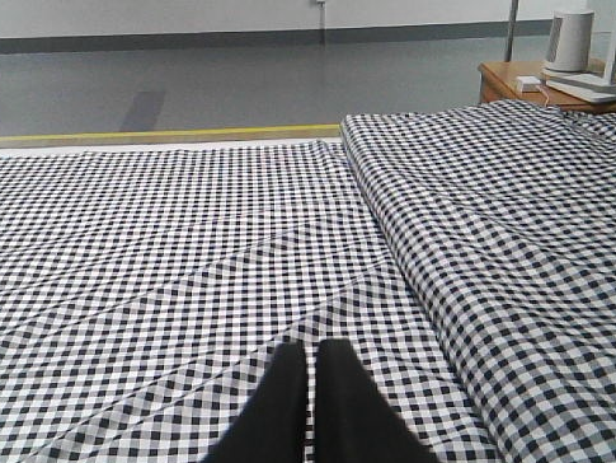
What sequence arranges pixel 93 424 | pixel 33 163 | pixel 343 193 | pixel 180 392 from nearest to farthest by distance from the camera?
1. pixel 93 424
2. pixel 180 392
3. pixel 343 193
4. pixel 33 163

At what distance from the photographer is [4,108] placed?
3.643 metres

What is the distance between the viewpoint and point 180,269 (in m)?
1.005

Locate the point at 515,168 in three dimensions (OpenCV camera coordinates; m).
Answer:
(0.368, -0.112, 1.117)

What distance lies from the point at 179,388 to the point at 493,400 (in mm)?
361

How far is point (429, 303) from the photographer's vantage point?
84.4cm

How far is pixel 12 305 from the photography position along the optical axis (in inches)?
36.64

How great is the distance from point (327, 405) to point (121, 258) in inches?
39.14

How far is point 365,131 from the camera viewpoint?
135.0 centimetres

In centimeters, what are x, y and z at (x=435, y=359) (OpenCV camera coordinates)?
(16.0, 16.1, 79.4)

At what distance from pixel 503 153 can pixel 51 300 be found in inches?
32.35

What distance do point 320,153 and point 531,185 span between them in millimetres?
528

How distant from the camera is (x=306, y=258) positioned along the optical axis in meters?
1.021

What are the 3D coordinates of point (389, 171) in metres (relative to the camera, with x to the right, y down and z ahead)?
(0.150, -0.111, 1.154)

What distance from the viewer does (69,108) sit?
11.768 feet

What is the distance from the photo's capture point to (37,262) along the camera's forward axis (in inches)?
40.81

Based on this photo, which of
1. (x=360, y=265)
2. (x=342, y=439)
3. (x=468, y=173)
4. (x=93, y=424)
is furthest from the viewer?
(x=468, y=173)

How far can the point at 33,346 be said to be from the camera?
840mm

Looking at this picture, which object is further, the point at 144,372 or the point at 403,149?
the point at 403,149

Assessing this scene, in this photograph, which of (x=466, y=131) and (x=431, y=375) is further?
(x=466, y=131)

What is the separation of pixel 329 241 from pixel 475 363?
1.357 feet

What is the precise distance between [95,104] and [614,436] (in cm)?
351.6

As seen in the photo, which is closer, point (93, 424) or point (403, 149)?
point (93, 424)
